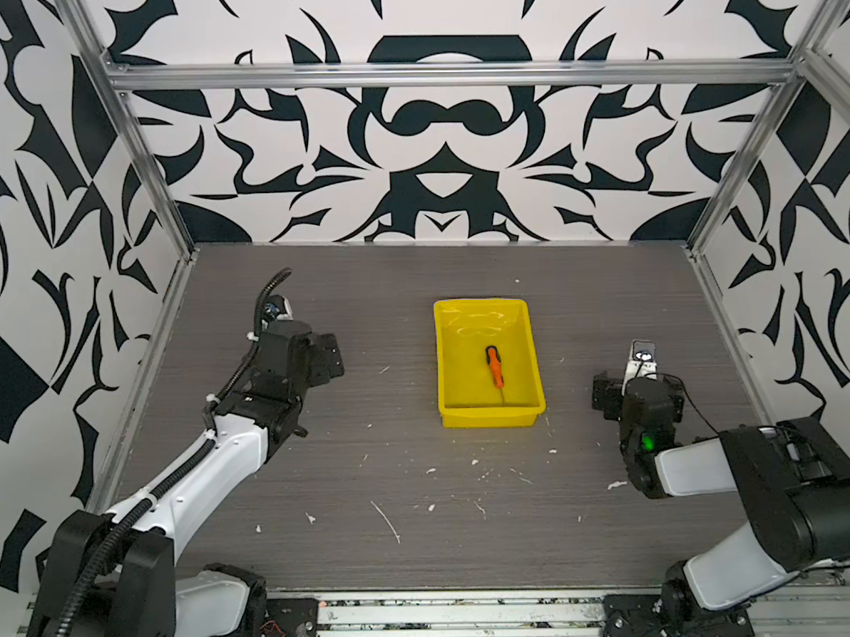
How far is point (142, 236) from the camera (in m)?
1.120
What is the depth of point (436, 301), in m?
1.044
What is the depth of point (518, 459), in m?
0.913
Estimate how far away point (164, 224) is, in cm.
119.5
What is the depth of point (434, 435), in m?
0.944
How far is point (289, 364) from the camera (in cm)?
67.2
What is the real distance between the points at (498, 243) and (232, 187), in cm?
61.3
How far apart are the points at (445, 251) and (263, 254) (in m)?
0.426
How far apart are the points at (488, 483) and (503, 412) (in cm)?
12.0
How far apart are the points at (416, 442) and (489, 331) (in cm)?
28.3
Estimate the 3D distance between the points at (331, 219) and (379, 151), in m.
0.213
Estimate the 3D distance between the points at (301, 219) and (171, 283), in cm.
33.5
